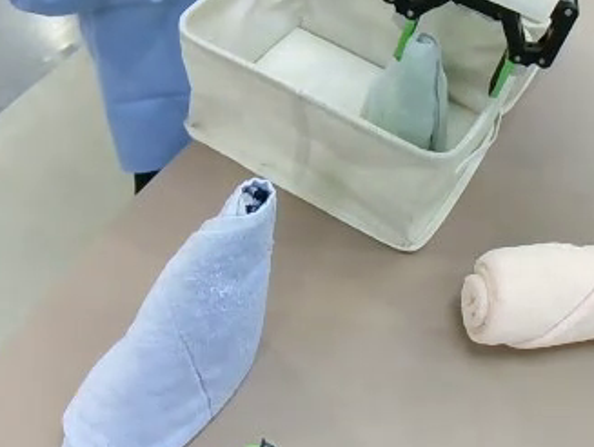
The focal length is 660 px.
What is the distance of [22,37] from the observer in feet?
6.670

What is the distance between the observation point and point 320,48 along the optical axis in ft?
2.473

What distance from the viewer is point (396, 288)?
0.593 meters

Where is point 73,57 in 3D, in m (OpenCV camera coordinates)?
(-0.719, -0.526, 1.978)

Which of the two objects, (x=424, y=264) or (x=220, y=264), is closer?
(x=220, y=264)

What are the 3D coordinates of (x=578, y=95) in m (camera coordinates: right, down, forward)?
(0.349, -0.166, 0.764)

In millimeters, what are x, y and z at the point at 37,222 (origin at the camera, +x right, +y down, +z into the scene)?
(-672, -8, 1613)

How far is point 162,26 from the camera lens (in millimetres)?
733

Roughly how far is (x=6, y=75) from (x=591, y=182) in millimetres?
1807

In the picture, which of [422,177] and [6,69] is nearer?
[422,177]

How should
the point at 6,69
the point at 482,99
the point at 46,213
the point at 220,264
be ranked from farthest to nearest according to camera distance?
the point at 6,69 → the point at 46,213 → the point at 482,99 → the point at 220,264

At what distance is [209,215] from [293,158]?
0.313ft

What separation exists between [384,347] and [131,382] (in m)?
0.225

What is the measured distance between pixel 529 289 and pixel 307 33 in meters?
0.418

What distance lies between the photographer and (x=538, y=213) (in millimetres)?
654

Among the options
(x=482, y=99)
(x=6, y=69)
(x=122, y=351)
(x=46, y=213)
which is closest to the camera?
(x=122, y=351)

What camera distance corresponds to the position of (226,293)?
42.4cm

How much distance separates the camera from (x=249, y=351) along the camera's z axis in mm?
504

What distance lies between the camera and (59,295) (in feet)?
1.849

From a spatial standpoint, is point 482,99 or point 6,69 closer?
point 482,99

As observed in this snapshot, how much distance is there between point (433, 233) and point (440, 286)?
54 mm

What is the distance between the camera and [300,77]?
0.724 metres

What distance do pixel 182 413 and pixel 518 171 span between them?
1.426 feet
